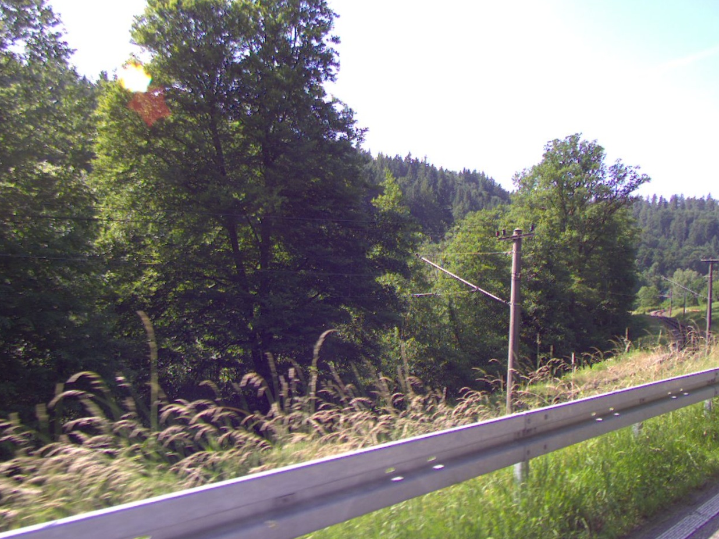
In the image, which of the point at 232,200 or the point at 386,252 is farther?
the point at 386,252

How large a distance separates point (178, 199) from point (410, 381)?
2197 cm

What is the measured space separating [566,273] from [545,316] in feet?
17.8

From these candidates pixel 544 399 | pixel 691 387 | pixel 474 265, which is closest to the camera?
pixel 691 387

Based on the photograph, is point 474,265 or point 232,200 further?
point 474,265

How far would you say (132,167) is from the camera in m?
30.3

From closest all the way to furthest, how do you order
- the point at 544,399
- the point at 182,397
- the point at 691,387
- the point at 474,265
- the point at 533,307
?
the point at 691,387, the point at 182,397, the point at 544,399, the point at 474,265, the point at 533,307

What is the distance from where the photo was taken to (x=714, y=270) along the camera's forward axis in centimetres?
4712

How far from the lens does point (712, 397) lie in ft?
21.9

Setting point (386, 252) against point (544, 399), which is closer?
point (544, 399)

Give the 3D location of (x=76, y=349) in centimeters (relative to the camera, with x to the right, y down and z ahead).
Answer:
(-978, 265, 1929)

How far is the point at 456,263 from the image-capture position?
57567 mm

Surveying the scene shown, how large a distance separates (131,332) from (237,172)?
10.1 metres

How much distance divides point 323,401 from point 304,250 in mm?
7517

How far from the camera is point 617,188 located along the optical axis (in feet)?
266

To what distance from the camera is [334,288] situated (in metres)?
30.6

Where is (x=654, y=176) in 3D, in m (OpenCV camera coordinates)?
(38.26, -11.56, 78.25)

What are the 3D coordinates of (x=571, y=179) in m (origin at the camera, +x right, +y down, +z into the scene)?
(28.55, -11.69, 80.66)

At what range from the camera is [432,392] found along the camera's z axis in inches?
1682

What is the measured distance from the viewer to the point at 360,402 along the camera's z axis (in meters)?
36.2

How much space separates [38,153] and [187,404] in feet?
40.4

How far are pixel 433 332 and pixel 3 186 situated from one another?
99.7ft

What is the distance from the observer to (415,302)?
43.2 meters
